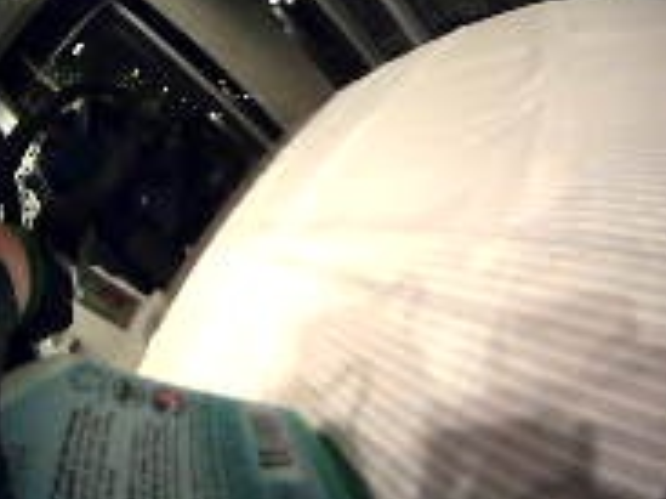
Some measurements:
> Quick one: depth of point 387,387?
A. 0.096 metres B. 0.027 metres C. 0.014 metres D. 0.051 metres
A. 0.096 metres
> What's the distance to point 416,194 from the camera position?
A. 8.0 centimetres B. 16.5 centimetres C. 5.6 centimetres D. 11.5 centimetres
B. 16.5 centimetres
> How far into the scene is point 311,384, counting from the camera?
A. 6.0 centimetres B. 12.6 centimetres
B. 12.6 centimetres
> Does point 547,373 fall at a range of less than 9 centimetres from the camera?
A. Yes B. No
A. Yes
